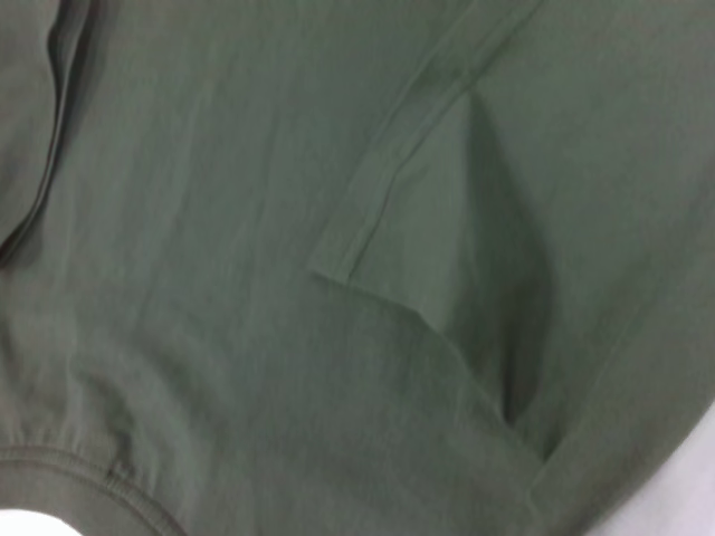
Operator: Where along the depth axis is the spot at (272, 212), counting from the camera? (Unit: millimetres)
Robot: About 291 millimetres
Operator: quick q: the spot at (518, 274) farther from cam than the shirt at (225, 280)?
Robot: No
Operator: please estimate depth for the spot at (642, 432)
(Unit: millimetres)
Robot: About 202 millimetres
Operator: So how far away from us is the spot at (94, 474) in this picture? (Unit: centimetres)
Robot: About 29.2 centimetres
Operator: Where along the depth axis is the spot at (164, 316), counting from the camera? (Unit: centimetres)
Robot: About 29.9 centimetres
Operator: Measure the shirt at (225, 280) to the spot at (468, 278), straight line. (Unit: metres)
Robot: About 0.111 metres
